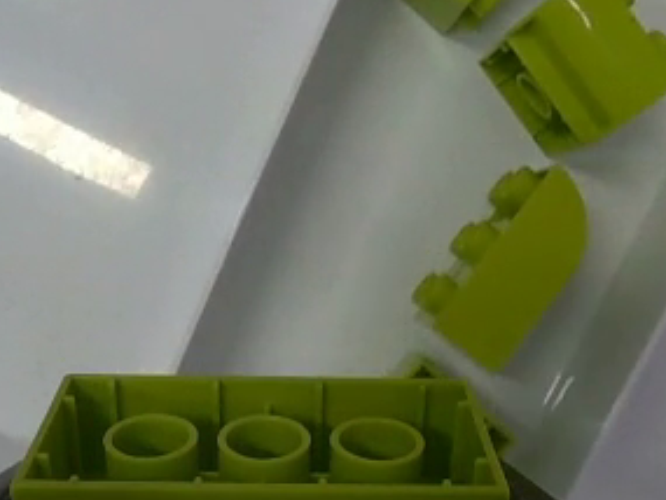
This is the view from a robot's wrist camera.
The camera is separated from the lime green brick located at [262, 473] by 122 millimeters.
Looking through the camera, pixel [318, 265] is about 246 millimeters away.
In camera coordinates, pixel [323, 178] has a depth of 246 millimeters.
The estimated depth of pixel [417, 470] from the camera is 127 millimeters.
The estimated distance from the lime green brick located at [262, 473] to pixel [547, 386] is 144 millimeters.
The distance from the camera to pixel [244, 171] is 243 millimeters.
